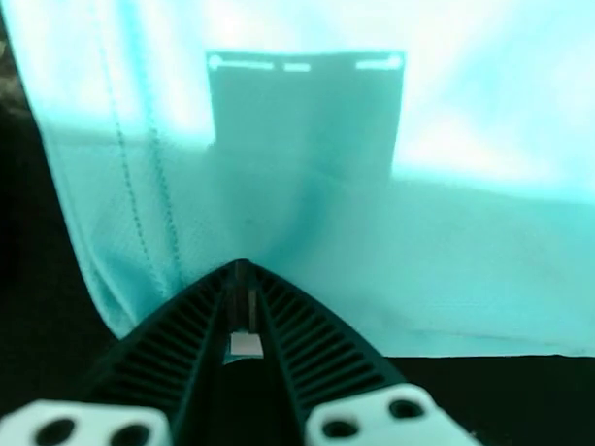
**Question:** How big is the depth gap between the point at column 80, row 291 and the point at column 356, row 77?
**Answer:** About 2.1 cm

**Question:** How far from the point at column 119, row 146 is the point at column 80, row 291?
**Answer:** About 4.9 cm

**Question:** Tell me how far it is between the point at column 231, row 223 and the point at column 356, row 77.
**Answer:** About 5.1 cm

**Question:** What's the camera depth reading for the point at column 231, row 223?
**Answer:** About 12.3 cm

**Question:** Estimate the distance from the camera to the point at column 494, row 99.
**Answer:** About 11.3 cm

